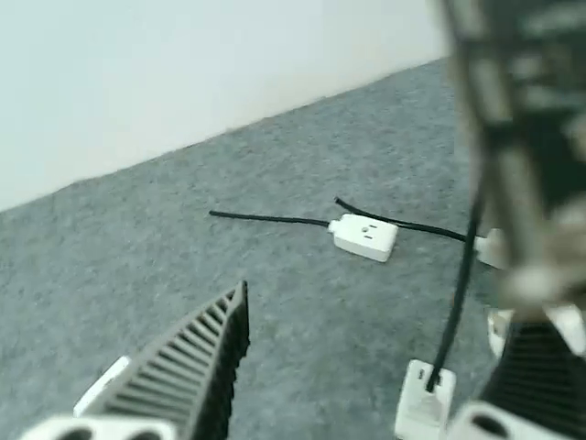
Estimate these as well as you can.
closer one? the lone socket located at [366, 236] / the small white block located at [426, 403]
The small white block, by the look of it.

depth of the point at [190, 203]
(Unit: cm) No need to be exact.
I'd say 43 centimetres.

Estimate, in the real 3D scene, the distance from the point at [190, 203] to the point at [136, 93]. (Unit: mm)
About 129 millimetres.

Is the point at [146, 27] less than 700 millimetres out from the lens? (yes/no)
Yes.

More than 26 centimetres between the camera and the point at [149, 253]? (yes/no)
Yes.

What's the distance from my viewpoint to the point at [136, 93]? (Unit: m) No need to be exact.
Looks like 0.44 metres.

